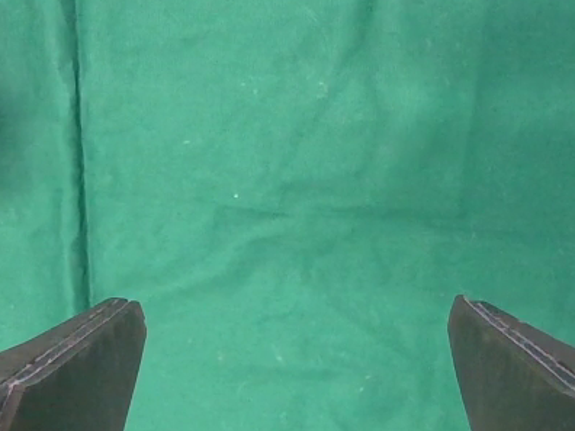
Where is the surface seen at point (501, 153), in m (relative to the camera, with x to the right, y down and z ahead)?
(0.108, -0.031, 0.287)

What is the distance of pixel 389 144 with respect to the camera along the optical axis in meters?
0.297

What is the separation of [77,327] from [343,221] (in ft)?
0.694

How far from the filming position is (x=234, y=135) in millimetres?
313

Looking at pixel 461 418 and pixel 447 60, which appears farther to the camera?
pixel 461 418

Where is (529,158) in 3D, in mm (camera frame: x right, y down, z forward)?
(121, -28, 285)

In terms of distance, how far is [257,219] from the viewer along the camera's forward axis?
325 millimetres

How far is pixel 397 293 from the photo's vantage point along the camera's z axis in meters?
0.321

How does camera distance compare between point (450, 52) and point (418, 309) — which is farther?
point (418, 309)

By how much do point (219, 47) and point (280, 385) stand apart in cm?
20.4

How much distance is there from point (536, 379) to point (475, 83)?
0.213 m

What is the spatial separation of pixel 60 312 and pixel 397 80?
0.841 ft

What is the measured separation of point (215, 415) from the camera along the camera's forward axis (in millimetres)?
373

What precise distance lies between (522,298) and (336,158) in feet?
0.414

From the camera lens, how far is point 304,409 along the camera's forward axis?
358 millimetres

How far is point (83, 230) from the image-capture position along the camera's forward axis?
35.1 centimetres

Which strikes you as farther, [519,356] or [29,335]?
[29,335]

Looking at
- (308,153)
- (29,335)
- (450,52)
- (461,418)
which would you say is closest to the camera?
(450,52)

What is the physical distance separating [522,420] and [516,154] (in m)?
0.210

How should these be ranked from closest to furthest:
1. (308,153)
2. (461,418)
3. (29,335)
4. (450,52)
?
(450,52) < (308,153) < (461,418) < (29,335)

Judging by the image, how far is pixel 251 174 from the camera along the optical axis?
318 millimetres

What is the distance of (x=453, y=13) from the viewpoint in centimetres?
27.2

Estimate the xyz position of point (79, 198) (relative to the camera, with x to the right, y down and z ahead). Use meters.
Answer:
(-0.124, -0.010, 0.343)
